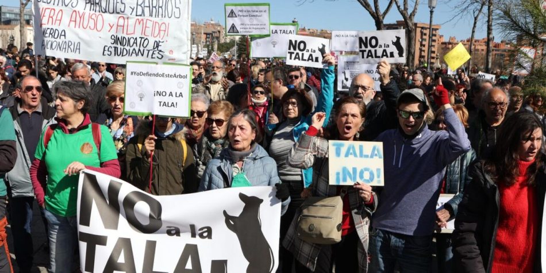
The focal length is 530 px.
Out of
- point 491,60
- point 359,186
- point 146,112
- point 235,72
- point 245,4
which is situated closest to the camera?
point 359,186

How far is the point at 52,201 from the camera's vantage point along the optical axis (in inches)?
162

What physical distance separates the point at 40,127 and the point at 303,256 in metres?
3.25

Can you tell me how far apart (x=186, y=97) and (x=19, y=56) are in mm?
19819

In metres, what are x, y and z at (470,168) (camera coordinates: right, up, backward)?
(1.21, -0.20, -3.24)

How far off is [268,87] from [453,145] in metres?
4.35

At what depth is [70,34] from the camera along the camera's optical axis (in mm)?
5352

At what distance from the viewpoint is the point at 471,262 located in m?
3.06

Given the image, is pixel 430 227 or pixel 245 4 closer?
pixel 430 227

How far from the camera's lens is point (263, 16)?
8.18m

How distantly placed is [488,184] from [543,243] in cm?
45

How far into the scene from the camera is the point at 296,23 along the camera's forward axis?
9.24m

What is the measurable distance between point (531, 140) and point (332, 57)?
2.84 meters

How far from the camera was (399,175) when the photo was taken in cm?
375

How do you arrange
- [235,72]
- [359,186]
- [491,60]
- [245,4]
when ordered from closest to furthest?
1. [359,186]
2. [245,4]
3. [235,72]
4. [491,60]

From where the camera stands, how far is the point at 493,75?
43.1 feet

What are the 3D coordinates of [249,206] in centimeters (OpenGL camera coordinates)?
(-18, -53, -401)

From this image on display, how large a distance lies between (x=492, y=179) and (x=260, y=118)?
153 inches

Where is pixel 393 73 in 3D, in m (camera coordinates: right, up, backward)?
(2.91, 1.51, -12.77)

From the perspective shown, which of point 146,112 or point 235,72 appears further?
point 235,72

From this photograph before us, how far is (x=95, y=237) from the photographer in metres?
4.04

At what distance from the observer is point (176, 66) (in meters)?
4.64

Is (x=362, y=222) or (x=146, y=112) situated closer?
(x=362, y=222)
